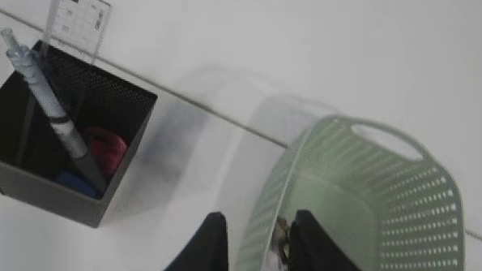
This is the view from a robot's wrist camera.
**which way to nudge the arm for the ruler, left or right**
left

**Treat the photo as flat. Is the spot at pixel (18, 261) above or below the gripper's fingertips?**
Below.

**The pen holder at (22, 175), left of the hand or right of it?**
left

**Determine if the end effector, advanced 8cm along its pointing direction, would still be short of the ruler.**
Yes.

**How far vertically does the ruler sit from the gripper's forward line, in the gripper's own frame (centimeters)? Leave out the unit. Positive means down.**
-4.2

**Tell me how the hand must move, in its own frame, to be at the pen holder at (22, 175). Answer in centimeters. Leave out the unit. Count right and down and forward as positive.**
-12.0, 3.0, 8.4

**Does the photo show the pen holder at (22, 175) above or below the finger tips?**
Above.

